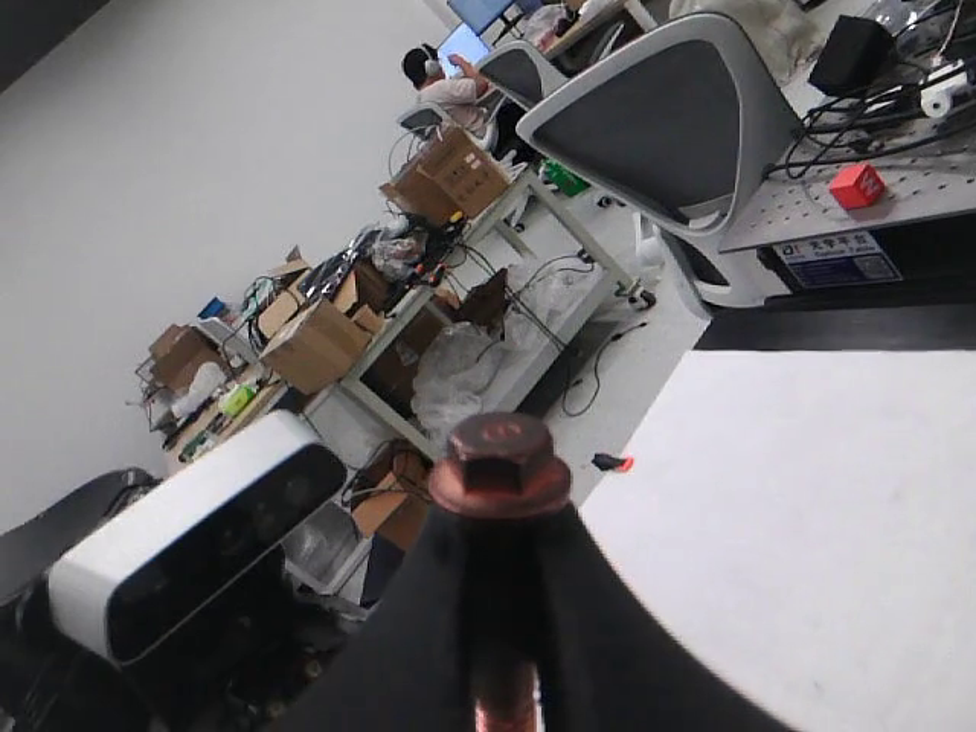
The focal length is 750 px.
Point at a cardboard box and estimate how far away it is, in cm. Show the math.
Location: (313, 351)
Edge pixels: (287, 325), (347, 372)
Apparent size = sqrt((347 - 287)^2 + (372 - 325)^2) = 76 px
Actual size: about 23.3 cm
Distance from the camera = focal length * actual size / apparent size = 750 * 23.3 / 76 = 229.9 cm
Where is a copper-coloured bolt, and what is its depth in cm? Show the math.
Location: (499, 471)
Edge pixels: (436, 465), (566, 465)
Apparent size = 566 - 436 = 130 px
Actual size: about 1.8 cm
Distance from the camera = focal length * actual size / apparent size = 750 * 1.8 / 130 = 10.4 cm
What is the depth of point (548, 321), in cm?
252.3
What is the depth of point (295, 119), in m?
4.252
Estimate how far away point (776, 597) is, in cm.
53.9
